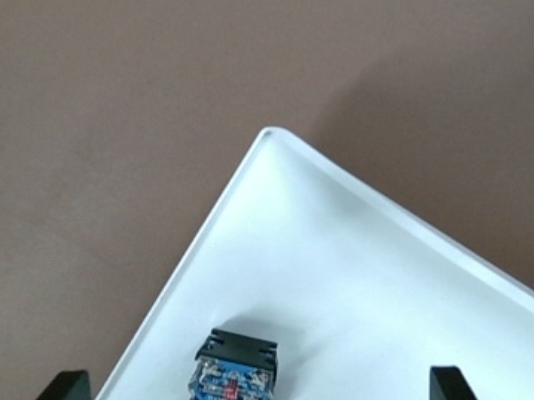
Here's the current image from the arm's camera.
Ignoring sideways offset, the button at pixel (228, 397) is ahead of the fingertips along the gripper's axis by 7.8 cm.
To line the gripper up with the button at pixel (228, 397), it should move 1.8 cm to the left and 4.8 cm down.
